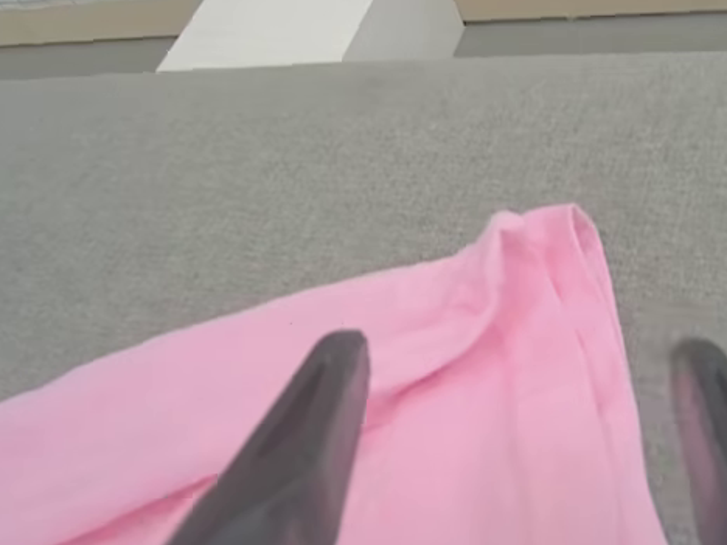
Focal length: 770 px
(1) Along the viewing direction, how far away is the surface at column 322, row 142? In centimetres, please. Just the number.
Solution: 29.9
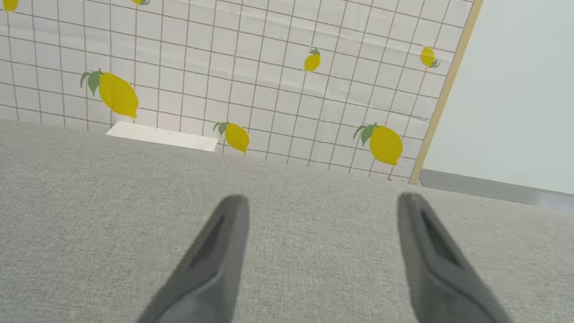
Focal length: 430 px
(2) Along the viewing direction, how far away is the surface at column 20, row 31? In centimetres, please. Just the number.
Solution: 88.9
